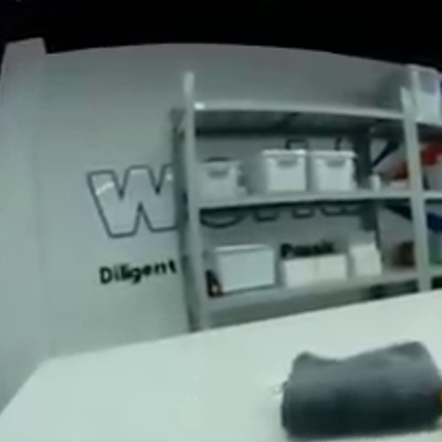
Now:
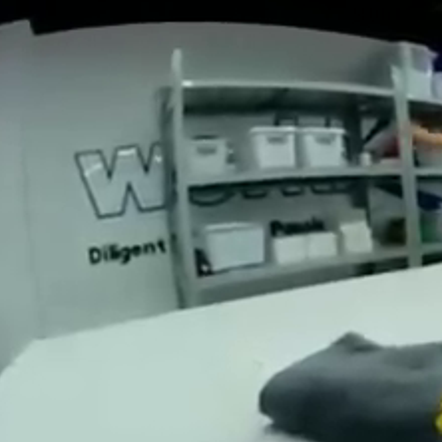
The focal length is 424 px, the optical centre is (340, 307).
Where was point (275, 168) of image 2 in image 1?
[286, 191]
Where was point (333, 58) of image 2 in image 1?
[343, 81]
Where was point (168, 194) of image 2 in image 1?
[179, 215]
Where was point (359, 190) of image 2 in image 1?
[369, 212]
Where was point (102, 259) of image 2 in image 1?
[113, 279]
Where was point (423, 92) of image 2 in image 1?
[432, 115]
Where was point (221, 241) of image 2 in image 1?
[232, 263]
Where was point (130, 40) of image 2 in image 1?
[142, 61]
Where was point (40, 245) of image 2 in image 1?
[52, 263]
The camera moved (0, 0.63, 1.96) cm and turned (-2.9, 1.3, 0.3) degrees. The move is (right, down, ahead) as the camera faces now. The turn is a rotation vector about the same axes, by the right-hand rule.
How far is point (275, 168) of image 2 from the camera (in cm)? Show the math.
Same point in image 1: (286, 191)
Lens distortion: too large to triangulate
Estimated depth ≈ 224.7 cm
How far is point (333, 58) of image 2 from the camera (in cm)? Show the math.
Same point in image 1: (343, 81)
Lens distortion: too large to triangulate
Estimated depth ≈ 301.5 cm
